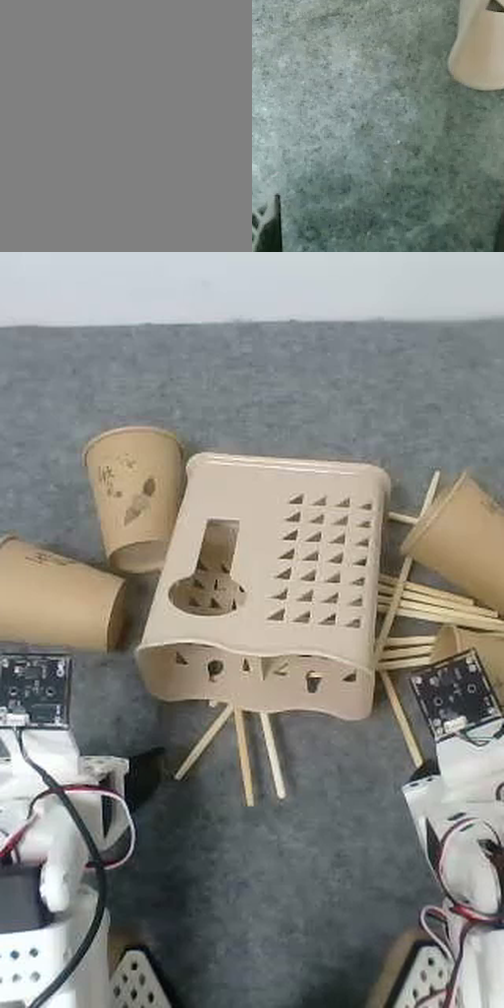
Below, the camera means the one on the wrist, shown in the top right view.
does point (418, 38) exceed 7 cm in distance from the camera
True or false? true
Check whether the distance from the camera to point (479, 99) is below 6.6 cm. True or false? false
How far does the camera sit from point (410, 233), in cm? 14.0 cm
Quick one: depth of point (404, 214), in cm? 14.1 cm
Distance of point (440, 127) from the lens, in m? 0.147 m
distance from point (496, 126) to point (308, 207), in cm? 6.6 cm
